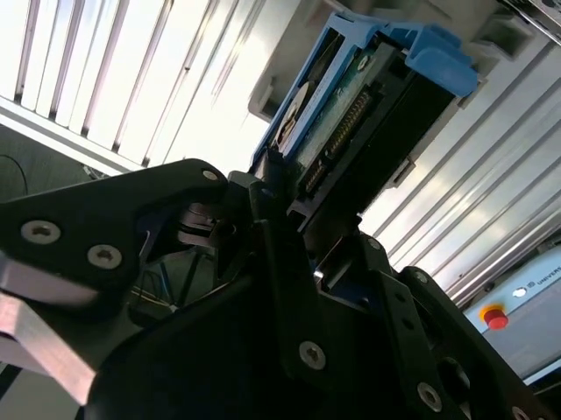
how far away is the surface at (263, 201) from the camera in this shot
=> About 11.1 cm
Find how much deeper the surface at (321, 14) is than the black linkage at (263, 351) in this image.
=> About 27.5 cm
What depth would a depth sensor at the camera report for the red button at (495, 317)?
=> About 48.6 cm
